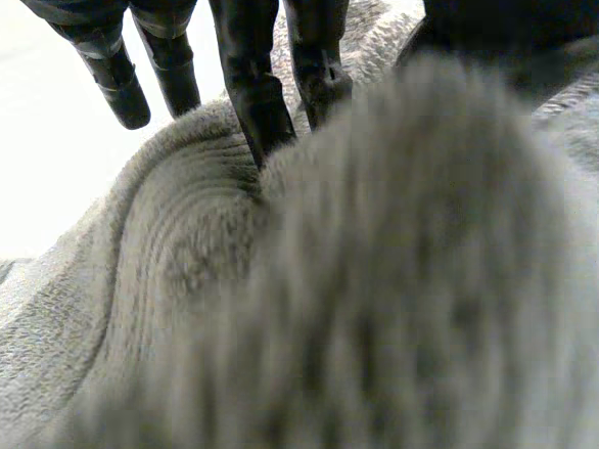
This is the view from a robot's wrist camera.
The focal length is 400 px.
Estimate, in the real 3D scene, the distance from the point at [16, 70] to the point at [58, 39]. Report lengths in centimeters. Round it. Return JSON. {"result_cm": 13}
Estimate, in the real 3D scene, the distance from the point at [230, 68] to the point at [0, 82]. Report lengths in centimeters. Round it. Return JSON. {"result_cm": 44}
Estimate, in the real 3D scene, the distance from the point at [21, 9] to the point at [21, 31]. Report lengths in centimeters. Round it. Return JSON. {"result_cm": 3}
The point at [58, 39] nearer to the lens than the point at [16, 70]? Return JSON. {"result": false}
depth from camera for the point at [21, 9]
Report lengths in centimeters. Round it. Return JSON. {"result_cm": 54}
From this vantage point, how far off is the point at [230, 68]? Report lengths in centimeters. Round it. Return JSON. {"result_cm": 14}
